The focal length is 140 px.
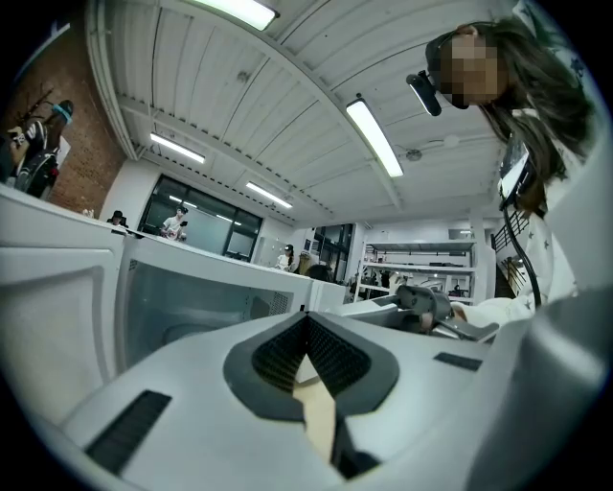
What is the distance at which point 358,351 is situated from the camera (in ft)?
0.19

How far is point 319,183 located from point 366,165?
1.02m

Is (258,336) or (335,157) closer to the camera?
(258,336)

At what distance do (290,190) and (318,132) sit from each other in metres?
1.51

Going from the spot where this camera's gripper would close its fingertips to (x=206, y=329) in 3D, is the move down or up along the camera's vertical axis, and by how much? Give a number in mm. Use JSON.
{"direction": "down", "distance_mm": 184}

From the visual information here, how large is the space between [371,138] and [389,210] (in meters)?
2.05

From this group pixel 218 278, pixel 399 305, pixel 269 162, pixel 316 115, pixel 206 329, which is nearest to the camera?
pixel 399 305

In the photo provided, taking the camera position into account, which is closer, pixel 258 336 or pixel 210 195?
pixel 258 336

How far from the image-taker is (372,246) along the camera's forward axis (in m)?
2.81

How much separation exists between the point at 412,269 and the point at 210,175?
4775 mm

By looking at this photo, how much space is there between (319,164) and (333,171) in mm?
282

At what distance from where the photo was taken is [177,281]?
0.33 meters

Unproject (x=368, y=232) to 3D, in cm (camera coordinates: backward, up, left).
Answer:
(-399.9, 32.4, -178.8)

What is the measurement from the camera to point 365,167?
6.729 ft

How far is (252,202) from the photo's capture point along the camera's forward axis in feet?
12.85

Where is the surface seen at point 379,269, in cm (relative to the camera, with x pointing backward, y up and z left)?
(-266.4, -52.1, -144.9)

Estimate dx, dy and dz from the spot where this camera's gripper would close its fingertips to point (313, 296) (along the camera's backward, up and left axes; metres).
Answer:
(-0.206, -0.067, -0.008)

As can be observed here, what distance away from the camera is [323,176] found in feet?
8.35

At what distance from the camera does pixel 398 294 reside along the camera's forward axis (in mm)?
154

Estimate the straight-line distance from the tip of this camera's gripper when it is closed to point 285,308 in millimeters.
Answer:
230

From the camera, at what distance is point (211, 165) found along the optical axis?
2.57 m

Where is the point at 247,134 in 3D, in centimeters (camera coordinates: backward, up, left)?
(-181.2, 166.7, 90.1)

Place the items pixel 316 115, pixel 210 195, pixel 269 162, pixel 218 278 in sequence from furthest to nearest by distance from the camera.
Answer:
1. pixel 210 195
2. pixel 269 162
3. pixel 316 115
4. pixel 218 278

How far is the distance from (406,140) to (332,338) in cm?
223.7

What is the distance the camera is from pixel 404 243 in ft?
7.35

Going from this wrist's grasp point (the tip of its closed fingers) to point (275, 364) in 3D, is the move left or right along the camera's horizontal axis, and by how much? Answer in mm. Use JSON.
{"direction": "left", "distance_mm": 26}

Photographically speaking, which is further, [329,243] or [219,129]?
[329,243]
